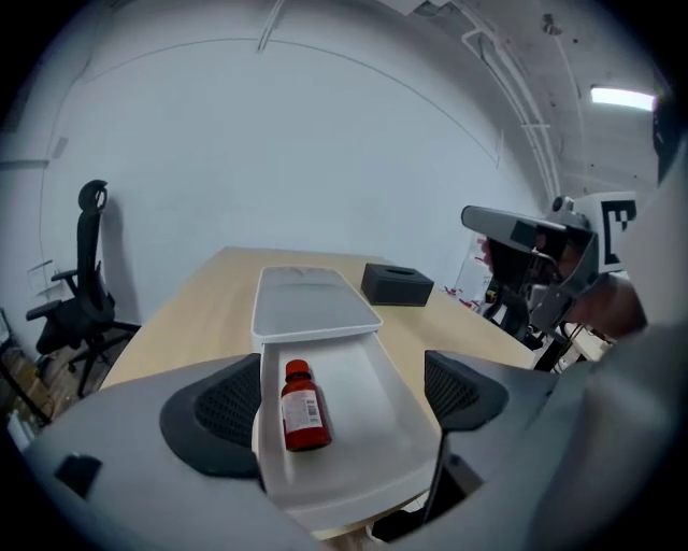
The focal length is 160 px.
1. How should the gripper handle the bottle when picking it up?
The gripper should close gently around the sides of the bottle's body and lift it steadily, without twisting the cap.
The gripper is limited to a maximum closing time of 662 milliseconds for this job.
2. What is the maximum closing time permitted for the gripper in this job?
662 milliseconds
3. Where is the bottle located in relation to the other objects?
The bottle is in the open white container on the table.
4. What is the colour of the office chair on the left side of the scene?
Black
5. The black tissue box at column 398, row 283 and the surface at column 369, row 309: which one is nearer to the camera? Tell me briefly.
The nearer one is the surface at column 369, row 309.
